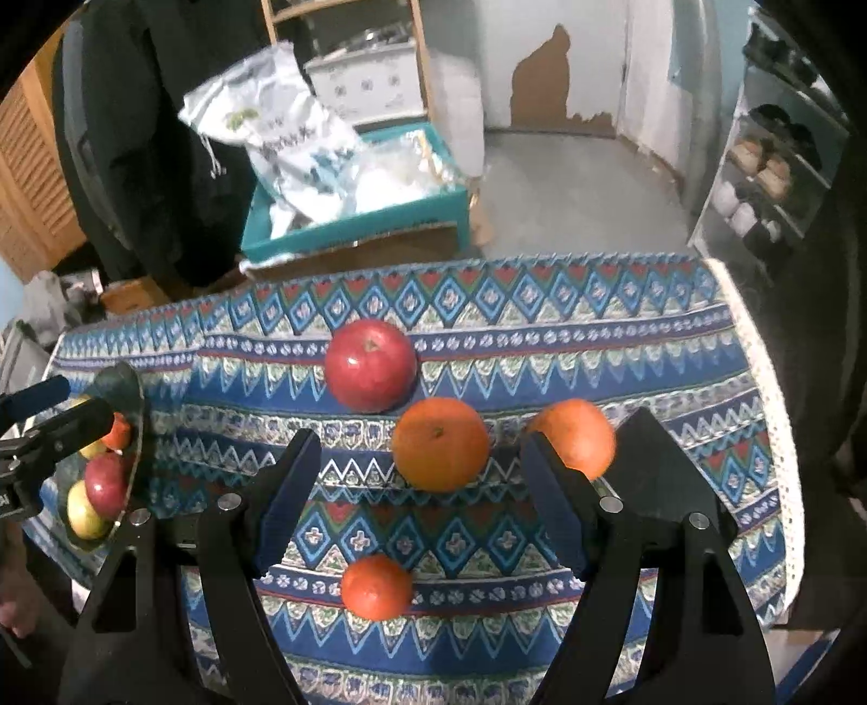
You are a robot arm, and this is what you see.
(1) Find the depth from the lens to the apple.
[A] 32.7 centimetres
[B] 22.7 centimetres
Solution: B
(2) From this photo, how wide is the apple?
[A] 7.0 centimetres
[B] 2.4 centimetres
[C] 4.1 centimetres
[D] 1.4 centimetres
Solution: A
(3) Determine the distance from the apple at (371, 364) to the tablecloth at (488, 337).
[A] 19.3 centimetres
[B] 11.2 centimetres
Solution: B
